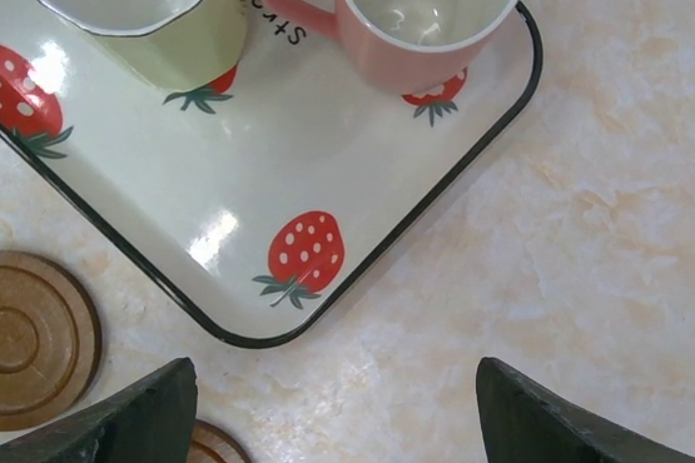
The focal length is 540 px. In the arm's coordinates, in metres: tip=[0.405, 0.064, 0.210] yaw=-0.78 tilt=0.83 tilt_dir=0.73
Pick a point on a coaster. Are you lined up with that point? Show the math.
Coaster: at (1, 340)
Where the gripper would land if it went straight down: (320, 316)
Gap right in the picture ≈ -0.192 m
Gap up in the picture ≈ -0.016 m
Picture right, in the arm's axes = (cos(yaw), sin(yaw)) = (cos(-0.78), sin(-0.78)) = (0.711, -0.703)
Picture up, in the arm's axes = (-sin(yaw), cos(yaw)) = (0.703, 0.711)
Move = gap right × picture right + gap up × picture up = -0.192 × (0.711, -0.703) + (-0.016) × (0.703, 0.711) = (-0.148, 0.124) m
New position = tip + move = (0.405, 0.064) + (-0.148, 0.124) = (0.257, 0.188) m
Distance to move = √((-0.148)² + 0.124²) = 0.193 m
Lined up (within 0.02 m)? 0.193 ≥ 0.02, so no
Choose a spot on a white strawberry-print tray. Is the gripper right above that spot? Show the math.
White strawberry-print tray: at (252, 179)
Where the gripper would land if it went straight down: (320, 316)
Gap right in the picture ≈ -0.041 m
Gap up in the picture ≈ 0.083 m
Picture right, in the arm's axes = (cos(yaw), sin(yaw)) = (cos(-0.78), sin(-0.78)) = (0.711, -0.703)
Picture up, in the arm's axes = (-sin(yaw), cos(yaw)) = (0.703, 0.711)
Move = gap right × picture right + gap up × picture up = -0.041 × (0.711, -0.703) + 0.083 × (0.703, 0.711) = (0.029, 0.088) m
New position = tip + move = (0.405, 0.064) + (0.029, 0.088) = (0.434, 0.152) m
Distance to move = √(0.029² + 0.088²) = 0.093 m
Lined up (within 0.02 m)? 0.093 ≥ 0.02, so no
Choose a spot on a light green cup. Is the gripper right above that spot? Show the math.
Light green cup: at (172, 31)
Where the gripper would land if it went straight down: (320, 316)
Gap right in the picture ≈ -0.063 m
Gap up in the picture ≈ 0.125 m
Picture right, in the arm's axes = (cos(yaw), sin(yaw)) = (cos(-0.78), sin(-0.78)) = (0.711, -0.703)
Picture up, in the arm's axes = (-sin(yaw), cos(yaw)) = (0.703, 0.711)
Move = gap right × picture right + gap up × picture up = -0.063 × (0.711, -0.703) + 0.125 × (0.703, 0.711) = (0.043, 0.133) m
New position = tip + move = (0.405, 0.064) + (0.043, 0.133) = (0.448, 0.197) m
Distance to move = √(0.043² + 0.133²) = 0.140 m
Lined up (within 0.02 m)? 0.140 ≥ 0.02, so no
